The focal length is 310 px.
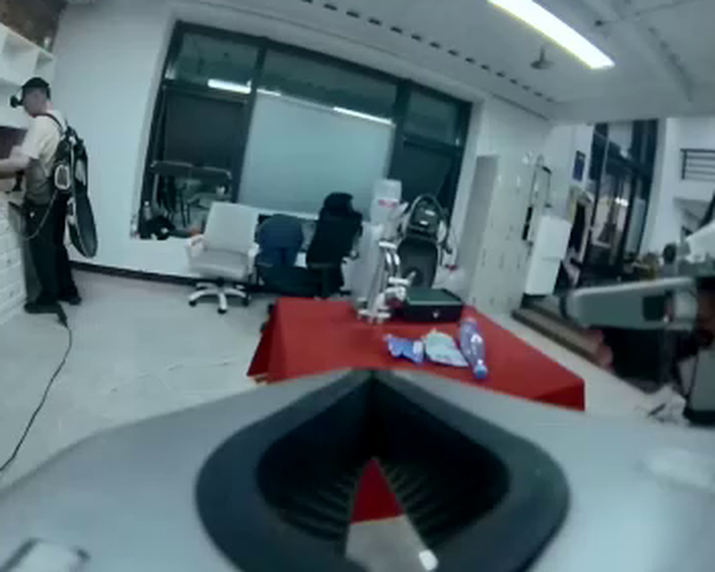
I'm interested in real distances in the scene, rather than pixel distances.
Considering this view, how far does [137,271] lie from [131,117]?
142.3 centimetres

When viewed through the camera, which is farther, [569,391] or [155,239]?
[155,239]

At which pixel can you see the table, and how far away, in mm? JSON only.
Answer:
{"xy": [312, 345], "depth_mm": 799}

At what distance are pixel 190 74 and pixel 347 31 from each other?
5.386 feet

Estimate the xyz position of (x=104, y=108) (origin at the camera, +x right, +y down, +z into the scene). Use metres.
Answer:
(-2.259, -1.426, 1.953)

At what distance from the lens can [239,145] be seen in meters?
2.744

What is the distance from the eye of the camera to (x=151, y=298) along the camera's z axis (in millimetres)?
2359

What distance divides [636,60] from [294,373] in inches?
141.13

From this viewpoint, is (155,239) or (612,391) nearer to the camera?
(612,391)

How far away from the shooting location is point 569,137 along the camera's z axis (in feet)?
12.041

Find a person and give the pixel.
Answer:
[39, 202]

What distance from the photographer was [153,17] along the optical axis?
1.780 metres

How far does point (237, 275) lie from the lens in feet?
7.918

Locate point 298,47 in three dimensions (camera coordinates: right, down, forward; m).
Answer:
(-0.652, -2.465, 2.572)

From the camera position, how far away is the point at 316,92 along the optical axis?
2.830 metres

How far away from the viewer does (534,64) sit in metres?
1.863

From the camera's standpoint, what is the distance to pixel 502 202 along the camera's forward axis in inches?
122.09

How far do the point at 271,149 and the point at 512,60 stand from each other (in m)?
2.799

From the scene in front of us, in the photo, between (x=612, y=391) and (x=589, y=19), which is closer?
(x=589, y=19)
